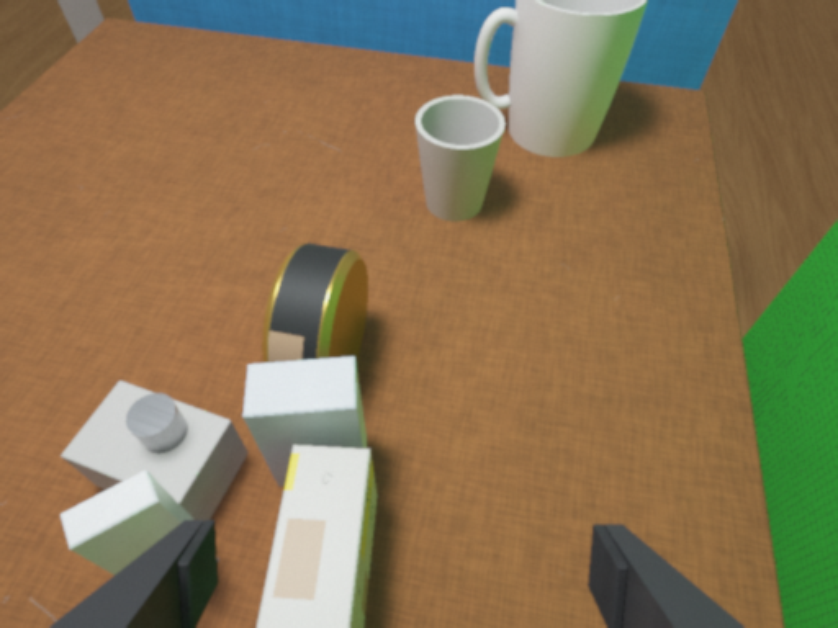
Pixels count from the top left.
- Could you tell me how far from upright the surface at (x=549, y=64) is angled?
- 3 deg.
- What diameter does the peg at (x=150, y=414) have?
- 0.9 in.
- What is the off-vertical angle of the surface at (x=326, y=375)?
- 90 deg.
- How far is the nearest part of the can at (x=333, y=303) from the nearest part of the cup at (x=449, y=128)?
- 3.8 in.
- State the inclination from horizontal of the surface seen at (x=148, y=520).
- 90 deg.
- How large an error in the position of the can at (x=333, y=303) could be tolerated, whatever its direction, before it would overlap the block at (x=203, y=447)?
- 1.1 in.
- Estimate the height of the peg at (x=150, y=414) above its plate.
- 0.8 in.
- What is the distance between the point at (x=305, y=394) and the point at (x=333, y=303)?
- 2.1 in.
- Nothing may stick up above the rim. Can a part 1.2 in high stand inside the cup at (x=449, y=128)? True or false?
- True.
